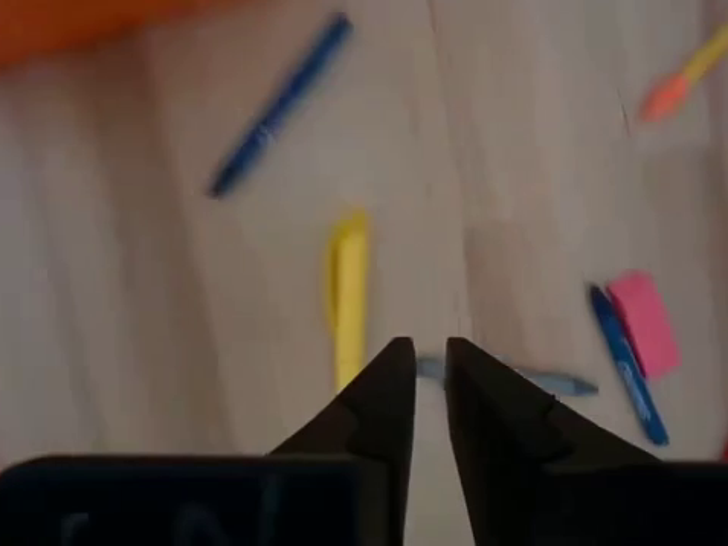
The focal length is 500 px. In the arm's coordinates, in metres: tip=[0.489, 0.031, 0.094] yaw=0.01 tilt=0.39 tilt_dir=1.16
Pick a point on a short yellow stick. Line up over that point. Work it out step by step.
Short yellow stick: at (347, 290)
Spot straight below the gripper: (378, 324)
Error right in the image ≈ -0.013 m
Error up in the image ≈ 0.015 m
Image right, in the arm's axes = (cos(yaw), sin(yaw)) = (cos(0.01), sin(0.01)) = (1.000, 0.010)
Image up, in the arm's axes = (-sin(yaw), cos(yaw)) = (-0.010, 1.000)
Move = error right × image right + error up × image up = -0.013 × (1.000, 0.010) + 0.015 × (-0.010, 1.000) = (-0.013, 0.015) m
New position = tip + move = (0.489, 0.031) + (-0.013, 0.015) = (0.476, 0.046) m
Distance to move = √((-0.013)² + 0.015²) = 0.01985 m
Lined up to begin with (within 0.02 m)? 0.01985 < 0.02, so yes
